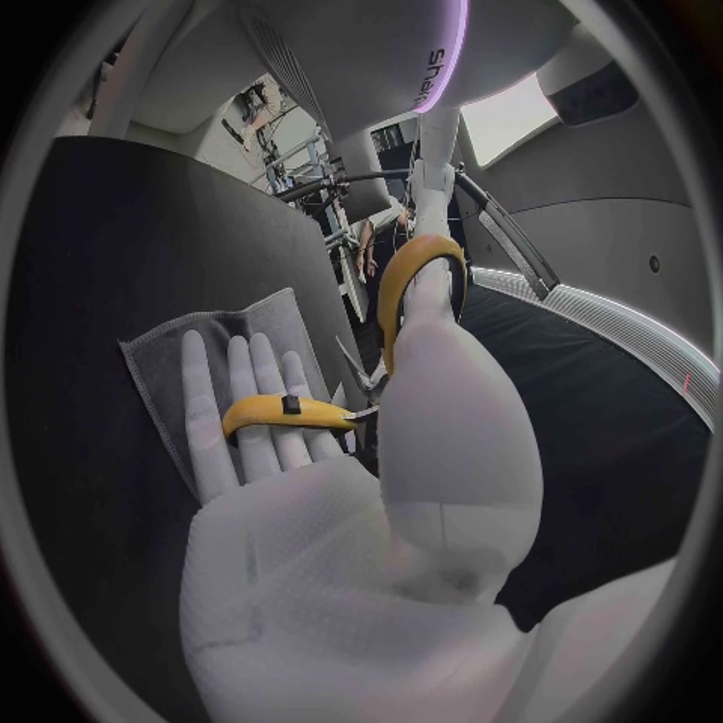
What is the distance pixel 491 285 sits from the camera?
1.938 metres

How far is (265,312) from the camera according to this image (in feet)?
0.891

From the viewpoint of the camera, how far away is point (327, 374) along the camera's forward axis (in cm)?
45.7

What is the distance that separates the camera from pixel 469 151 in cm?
148.9

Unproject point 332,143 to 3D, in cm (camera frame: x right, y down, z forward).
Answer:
(-18.1, -122.1, 112.2)

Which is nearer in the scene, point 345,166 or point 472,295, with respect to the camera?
point 345,166

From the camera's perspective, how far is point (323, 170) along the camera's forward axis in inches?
46.14

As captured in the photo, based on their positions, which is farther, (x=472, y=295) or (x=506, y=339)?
(x=472, y=295)

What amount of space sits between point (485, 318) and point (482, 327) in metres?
0.144

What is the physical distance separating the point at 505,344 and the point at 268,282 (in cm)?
155.2

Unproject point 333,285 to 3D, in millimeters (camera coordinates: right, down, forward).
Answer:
(-84, -207, 690)

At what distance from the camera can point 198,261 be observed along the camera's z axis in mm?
168

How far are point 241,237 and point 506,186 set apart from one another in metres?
2.069

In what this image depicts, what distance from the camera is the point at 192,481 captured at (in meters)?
0.113

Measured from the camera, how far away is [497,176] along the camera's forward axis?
128.6 cm

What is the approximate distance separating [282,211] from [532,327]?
1.717 metres

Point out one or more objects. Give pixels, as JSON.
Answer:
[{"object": "mat", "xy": [167, 347]}]

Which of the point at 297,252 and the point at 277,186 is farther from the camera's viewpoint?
the point at 277,186
